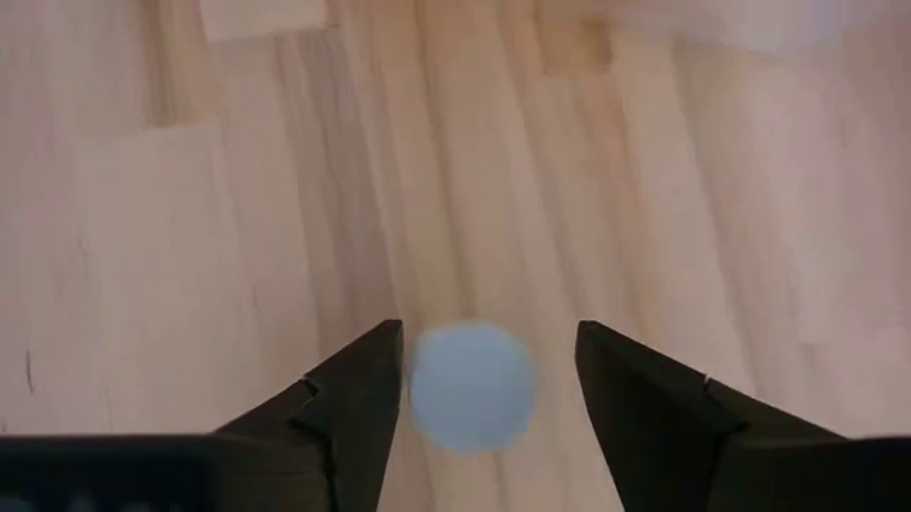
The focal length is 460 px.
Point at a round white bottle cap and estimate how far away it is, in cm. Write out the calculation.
Location: (473, 384)
Opposite edges: (462, 324), (482, 450)
Size in the image = √((482 - 462)² + (450 - 324)²) = 128 px
Physical size ≈ 2.6 cm
Depth = focal length × physical size / size in the image = 460 × 2.6 / 128 = 9.3 cm
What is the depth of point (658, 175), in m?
0.164
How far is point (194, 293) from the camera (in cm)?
15.1
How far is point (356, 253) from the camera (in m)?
0.155
